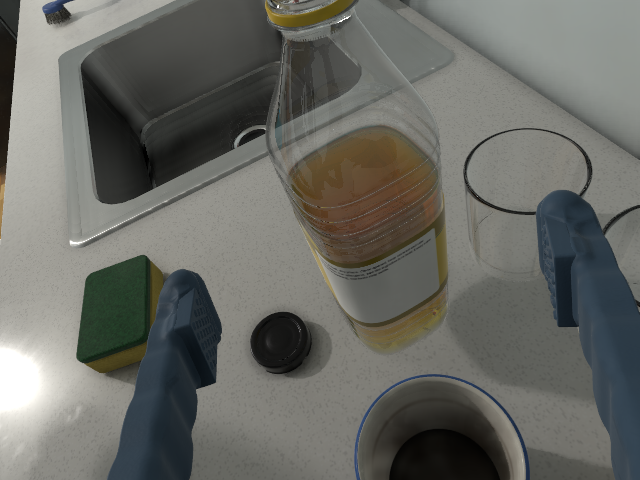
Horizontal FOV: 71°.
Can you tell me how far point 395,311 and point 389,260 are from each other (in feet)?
0.186

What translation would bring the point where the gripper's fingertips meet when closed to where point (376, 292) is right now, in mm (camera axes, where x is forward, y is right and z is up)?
(92, 16, -20)

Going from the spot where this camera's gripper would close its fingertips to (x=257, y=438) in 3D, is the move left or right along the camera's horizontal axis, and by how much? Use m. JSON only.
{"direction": "left", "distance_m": 0.064}

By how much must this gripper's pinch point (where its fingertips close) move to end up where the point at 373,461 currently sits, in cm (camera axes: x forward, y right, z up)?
(7.2, 1.2, -11.1)

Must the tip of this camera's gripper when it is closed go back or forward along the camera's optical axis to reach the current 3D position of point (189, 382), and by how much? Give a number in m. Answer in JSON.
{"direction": "back", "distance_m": 0.036}

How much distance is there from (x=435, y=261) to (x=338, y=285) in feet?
0.199

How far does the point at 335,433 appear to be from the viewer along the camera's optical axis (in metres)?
0.323

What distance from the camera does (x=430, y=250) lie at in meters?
0.262

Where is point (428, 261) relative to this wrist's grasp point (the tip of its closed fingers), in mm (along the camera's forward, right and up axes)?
(93, 47, -2)

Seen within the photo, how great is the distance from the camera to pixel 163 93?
92.7cm

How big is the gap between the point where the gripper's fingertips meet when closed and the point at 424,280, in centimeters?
11.6

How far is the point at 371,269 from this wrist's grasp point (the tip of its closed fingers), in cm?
7.4

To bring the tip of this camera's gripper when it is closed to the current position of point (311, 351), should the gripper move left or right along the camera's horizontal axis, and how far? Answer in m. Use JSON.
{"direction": "left", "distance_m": 0.024}

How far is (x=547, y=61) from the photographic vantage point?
444 mm

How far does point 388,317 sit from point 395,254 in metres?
0.064

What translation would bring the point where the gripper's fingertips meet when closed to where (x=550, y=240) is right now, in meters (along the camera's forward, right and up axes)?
(-0.041, 0.051, 0.011)

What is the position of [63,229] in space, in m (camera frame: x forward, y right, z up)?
(0.539, -0.306, 0.013)

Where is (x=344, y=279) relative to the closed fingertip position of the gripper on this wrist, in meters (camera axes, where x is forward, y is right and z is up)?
(0.083, -0.004, -0.012)

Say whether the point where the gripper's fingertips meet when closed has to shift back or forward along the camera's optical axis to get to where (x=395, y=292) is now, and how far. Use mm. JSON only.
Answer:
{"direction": "forward", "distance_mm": 99}

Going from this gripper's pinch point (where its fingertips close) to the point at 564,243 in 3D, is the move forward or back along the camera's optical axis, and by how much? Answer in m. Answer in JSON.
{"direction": "back", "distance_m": 0.045}
